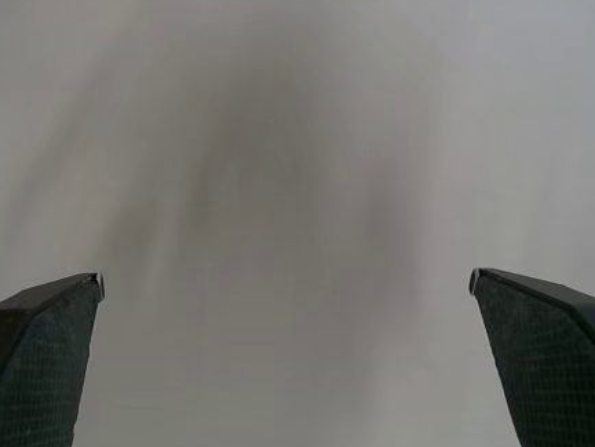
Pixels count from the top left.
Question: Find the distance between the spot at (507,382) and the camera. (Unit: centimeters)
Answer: Approximately 9.1cm

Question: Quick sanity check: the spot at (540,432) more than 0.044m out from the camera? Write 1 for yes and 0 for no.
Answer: 1

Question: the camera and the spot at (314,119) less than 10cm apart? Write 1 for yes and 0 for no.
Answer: 0

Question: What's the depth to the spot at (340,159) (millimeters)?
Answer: Approximately 185mm

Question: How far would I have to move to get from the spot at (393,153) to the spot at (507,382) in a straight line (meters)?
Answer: Approximately 0.109m

